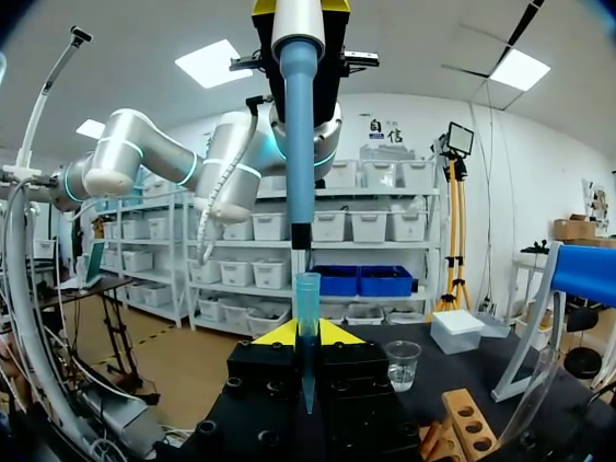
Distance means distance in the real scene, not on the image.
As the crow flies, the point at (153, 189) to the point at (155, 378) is 6.5 ft.
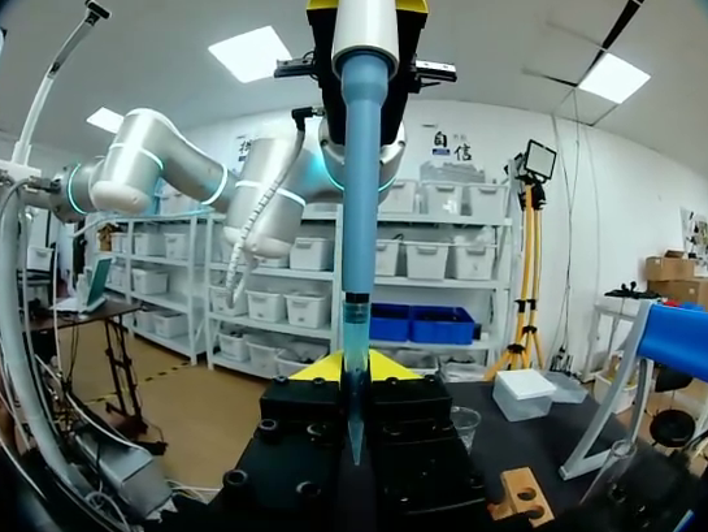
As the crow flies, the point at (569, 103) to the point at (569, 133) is 1.2 ft.
